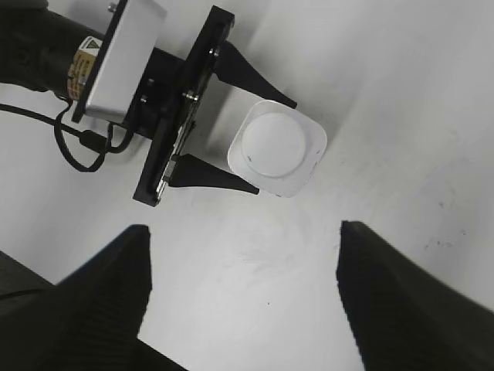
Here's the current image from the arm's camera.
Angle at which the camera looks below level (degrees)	80 deg
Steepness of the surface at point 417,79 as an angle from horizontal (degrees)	0 deg
